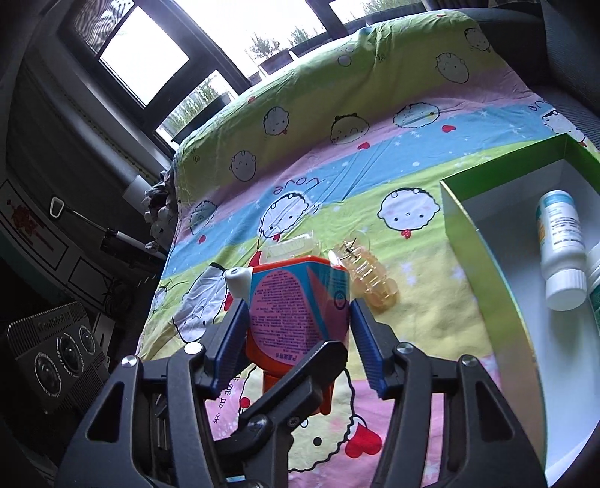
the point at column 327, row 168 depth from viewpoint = 41.2 cm
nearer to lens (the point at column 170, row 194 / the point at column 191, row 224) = the point at column 191, row 224
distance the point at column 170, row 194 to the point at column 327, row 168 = 61.9 cm
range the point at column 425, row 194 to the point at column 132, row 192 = 129.3 cm
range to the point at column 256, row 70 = 98.3 cm
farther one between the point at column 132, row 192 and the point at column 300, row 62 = the point at column 132, row 192
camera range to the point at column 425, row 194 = 25.4 cm
